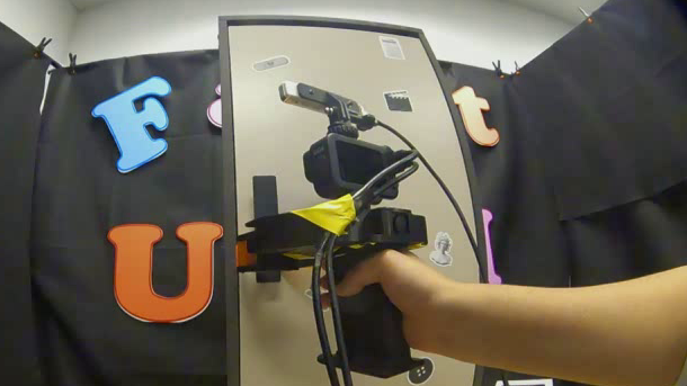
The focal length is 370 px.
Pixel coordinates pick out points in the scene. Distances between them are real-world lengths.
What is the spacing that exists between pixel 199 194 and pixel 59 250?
42.0cm

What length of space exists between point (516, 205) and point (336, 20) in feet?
2.94

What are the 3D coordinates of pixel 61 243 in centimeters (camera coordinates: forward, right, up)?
(70.4, -71.1, -13.2)

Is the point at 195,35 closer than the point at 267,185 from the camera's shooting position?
No

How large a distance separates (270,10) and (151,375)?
1899 millimetres

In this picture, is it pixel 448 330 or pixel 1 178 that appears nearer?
pixel 448 330

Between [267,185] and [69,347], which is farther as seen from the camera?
[69,347]

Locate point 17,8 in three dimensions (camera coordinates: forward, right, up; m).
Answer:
(0.979, -1.370, 1.137)

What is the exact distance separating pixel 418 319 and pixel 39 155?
1.06m

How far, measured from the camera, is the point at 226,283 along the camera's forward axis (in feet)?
1.35

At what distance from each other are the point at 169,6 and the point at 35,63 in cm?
112.2

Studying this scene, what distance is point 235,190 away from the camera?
1.484 ft

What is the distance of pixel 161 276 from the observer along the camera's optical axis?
0.77 meters

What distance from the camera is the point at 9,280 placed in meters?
0.55

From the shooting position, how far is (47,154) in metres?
0.77

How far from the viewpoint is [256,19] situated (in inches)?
21.72

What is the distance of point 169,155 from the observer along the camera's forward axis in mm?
902

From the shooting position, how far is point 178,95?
98.7 cm

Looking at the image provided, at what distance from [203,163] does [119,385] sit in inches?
28.32

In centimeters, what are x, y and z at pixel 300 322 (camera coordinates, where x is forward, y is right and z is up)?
(42.4, -4.8, -18.3)

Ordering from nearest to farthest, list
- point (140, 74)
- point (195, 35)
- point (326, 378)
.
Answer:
1. point (326, 378)
2. point (140, 74)
3. point (195, 35)

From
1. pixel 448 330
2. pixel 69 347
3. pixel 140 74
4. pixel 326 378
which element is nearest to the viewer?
pixel 448 330

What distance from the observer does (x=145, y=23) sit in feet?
5.09
